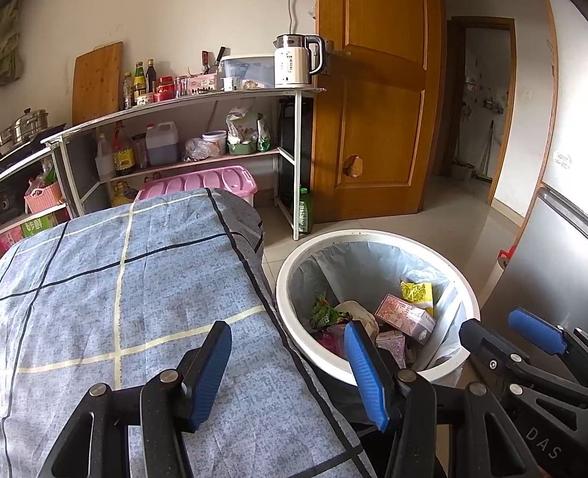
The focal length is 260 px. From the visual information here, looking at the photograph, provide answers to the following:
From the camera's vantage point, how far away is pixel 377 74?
3.381ft

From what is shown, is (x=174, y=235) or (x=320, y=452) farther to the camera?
(x=174, y=235)

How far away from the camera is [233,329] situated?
0.219 metres

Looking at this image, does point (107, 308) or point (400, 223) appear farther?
point (400, 223)

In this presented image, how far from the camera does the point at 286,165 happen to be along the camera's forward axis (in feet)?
4.310

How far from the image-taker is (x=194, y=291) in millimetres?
252

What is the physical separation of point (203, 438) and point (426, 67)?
165.1cm

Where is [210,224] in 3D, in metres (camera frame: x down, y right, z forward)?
(-0.023, -0.126, 0.372)

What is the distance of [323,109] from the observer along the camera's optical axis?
1.092m

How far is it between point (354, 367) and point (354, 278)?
0.291m

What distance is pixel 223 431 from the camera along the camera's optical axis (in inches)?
5.39

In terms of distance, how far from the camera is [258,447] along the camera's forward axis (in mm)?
129

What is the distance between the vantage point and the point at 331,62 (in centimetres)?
95.8

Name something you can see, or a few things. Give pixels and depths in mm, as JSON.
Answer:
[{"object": "desk", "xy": [107, 284], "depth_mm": 254}]

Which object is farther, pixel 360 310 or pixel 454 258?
pixel 454 258

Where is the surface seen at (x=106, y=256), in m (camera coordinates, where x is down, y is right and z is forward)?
(0.021, -0.283, 0.308)

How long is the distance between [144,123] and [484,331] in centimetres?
145.1

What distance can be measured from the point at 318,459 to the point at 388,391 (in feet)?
0.381
